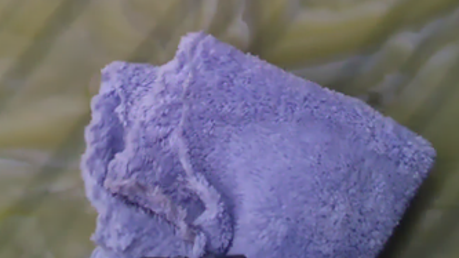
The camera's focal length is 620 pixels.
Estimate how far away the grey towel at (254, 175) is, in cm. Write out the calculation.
Actual size ≈ 12.5 cm
Edges: (86, 151), (410, 198)
Size in the image = sqrt((410 - 86)^2 + (198 - 151)^2) = 327 px
Depth = focal length * actual size / size in the image = 620 * 12.5 / 327 = 23.7 cm
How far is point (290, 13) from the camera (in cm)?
29.0
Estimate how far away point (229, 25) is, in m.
0.289
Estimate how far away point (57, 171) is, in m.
0.289
